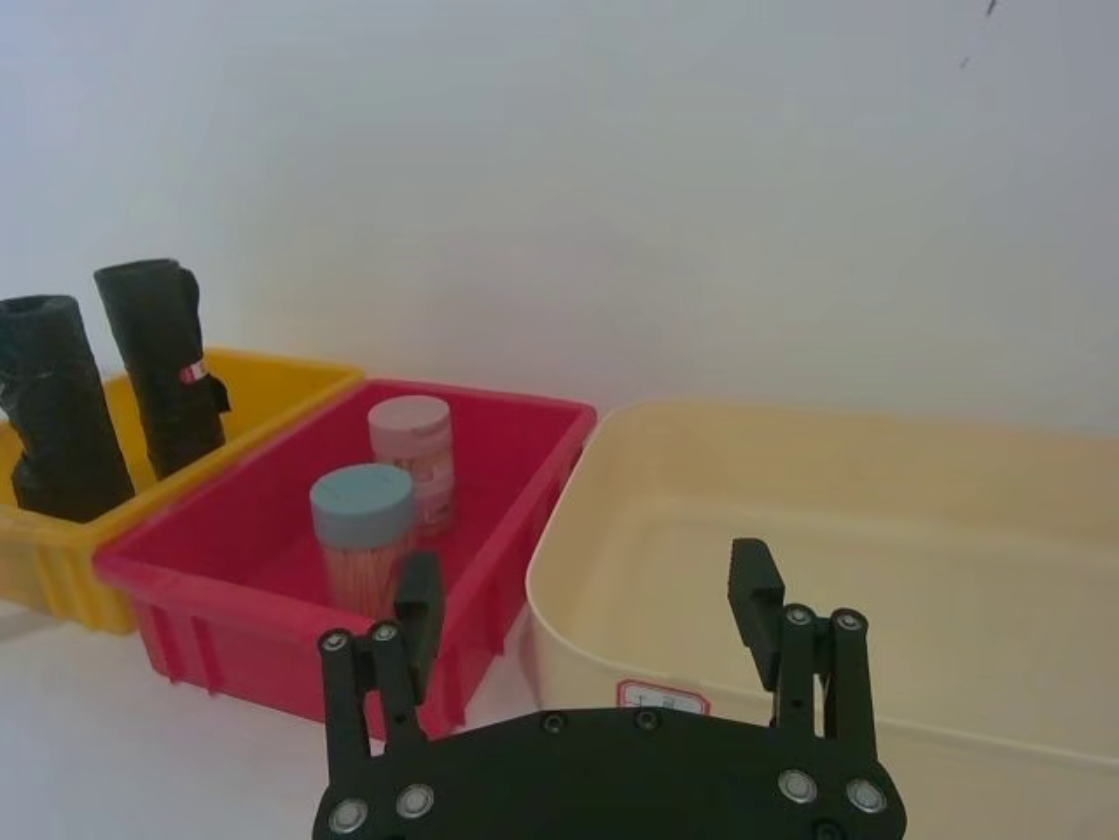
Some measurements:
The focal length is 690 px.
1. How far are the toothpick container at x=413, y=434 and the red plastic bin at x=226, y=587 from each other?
I get 14.0 centimeters.
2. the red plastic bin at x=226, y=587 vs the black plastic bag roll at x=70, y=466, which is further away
the black plastic bag roll
